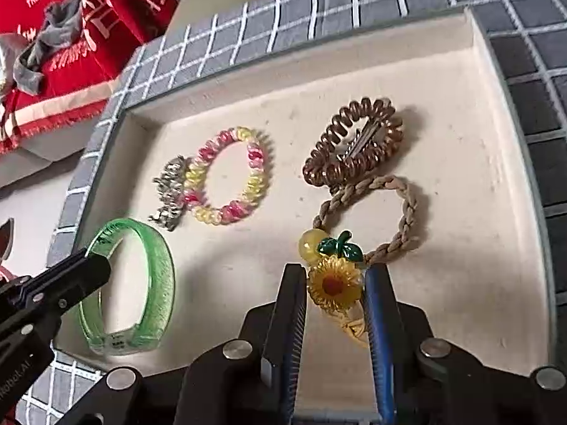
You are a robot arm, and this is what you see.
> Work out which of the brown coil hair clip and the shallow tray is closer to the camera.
shallow tray
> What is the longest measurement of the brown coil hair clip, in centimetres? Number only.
6.2
